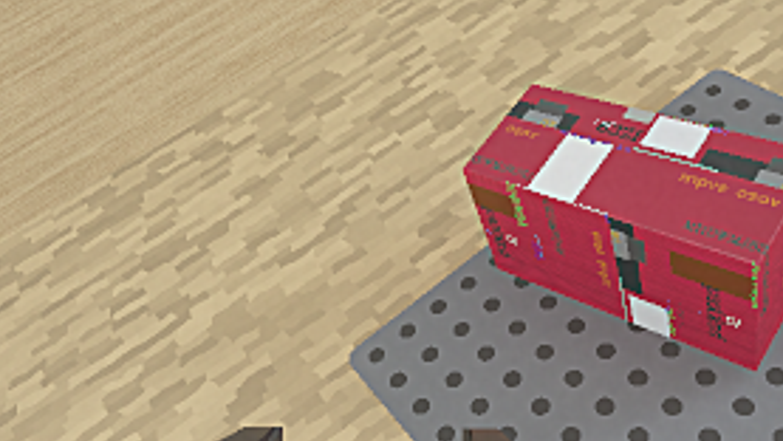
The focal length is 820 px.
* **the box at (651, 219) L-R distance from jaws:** 11.7 cm to the right.
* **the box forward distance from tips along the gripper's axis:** 24.1 cm.
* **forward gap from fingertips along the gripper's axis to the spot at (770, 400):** 25.3 cm.
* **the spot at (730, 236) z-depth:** 37.1 cm.
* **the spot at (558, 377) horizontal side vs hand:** Right.
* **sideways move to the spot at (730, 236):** 14.7 cm to the right.
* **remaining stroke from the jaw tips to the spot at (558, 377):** 29.5 cm.
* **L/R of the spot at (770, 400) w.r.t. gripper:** Right.
